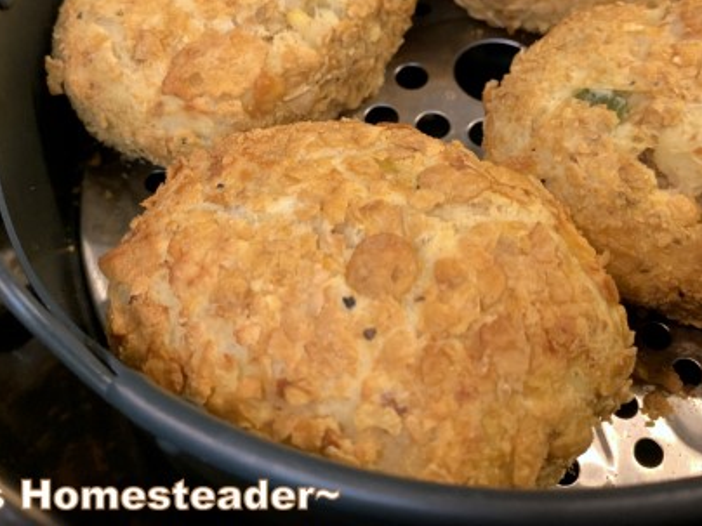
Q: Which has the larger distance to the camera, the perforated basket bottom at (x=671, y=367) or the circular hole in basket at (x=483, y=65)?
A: The circular hole in basket
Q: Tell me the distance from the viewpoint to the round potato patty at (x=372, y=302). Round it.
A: Roughly 26 cm
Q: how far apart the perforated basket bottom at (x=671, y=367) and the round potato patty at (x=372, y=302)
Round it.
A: Roughly 8 cm
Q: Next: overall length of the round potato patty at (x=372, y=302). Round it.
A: Roughly 9 cm
